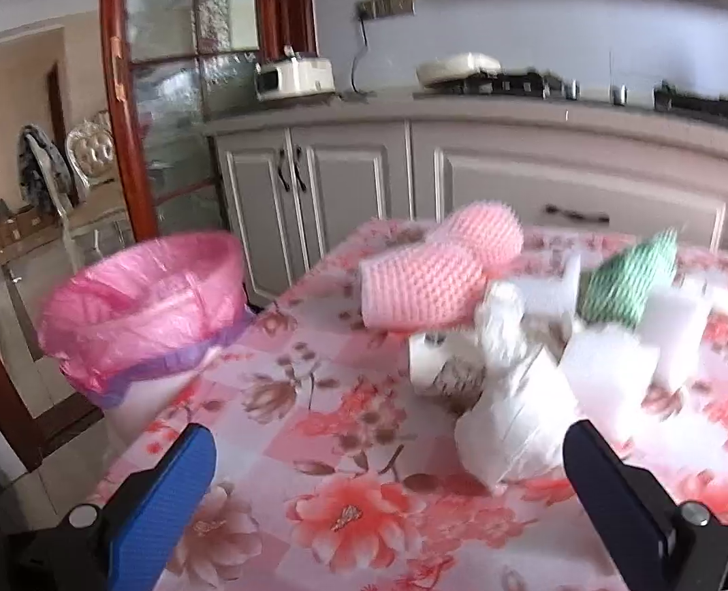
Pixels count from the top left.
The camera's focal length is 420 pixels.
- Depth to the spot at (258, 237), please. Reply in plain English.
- Maybe 53.8 inches.
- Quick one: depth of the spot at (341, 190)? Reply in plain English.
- About 41.3 inches from the camera.
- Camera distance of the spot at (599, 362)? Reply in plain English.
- Close to 9.8 inches.
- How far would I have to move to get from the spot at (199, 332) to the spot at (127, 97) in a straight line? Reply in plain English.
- 46.1 inches
